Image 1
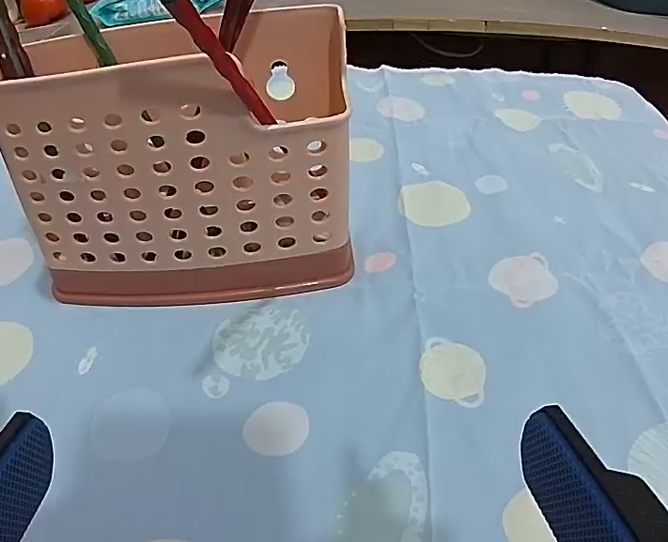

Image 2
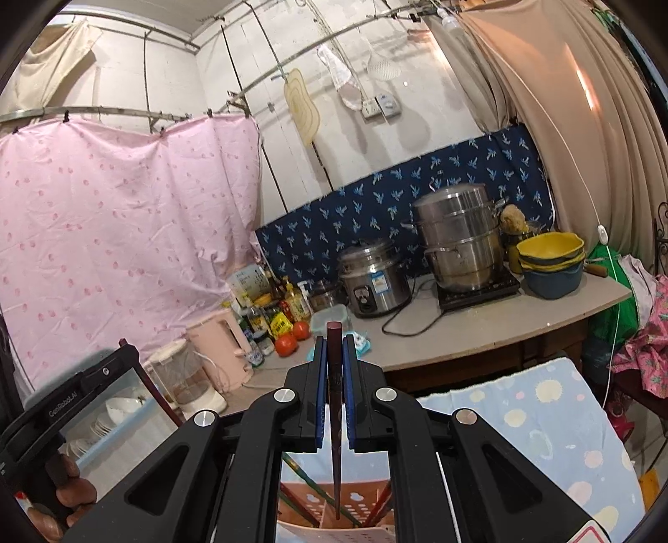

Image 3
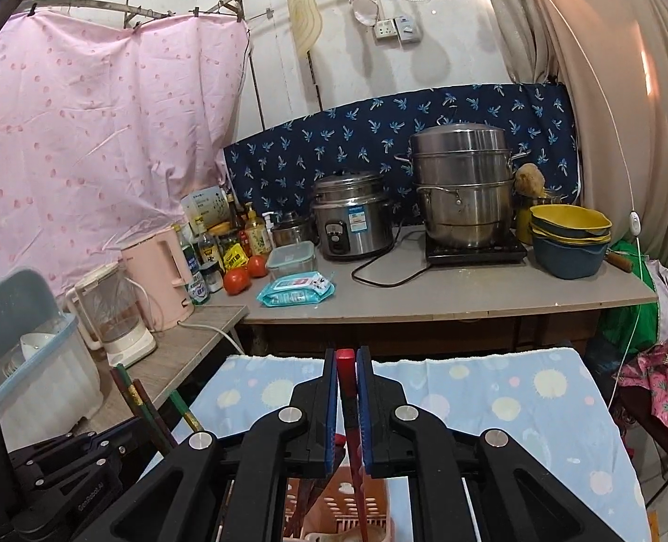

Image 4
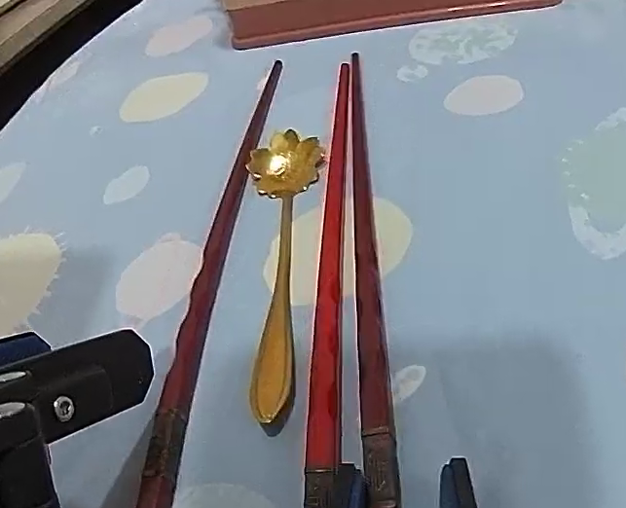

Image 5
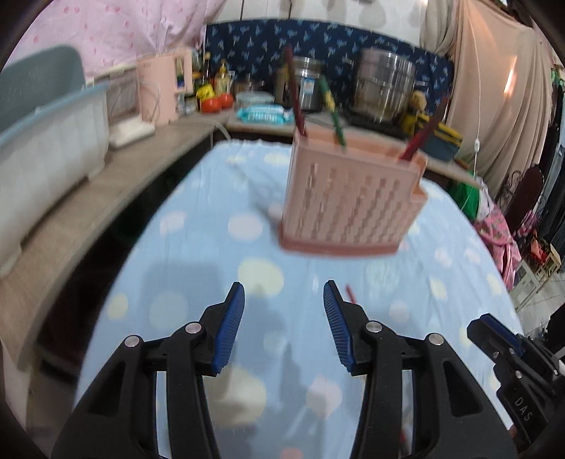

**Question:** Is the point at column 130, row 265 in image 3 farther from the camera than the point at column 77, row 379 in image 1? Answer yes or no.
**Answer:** Yes

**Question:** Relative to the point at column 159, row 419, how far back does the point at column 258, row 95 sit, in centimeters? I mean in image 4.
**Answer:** 12.5 centimeters

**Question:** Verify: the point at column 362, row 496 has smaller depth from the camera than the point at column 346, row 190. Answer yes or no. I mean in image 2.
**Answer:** Yes

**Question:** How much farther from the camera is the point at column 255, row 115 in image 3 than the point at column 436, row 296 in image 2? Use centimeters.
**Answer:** 24.5 centimeters

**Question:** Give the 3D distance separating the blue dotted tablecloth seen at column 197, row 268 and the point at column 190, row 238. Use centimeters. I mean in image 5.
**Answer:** 5.3 centimeters

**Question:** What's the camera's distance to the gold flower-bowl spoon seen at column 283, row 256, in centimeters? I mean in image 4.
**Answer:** 19.1 centimeters

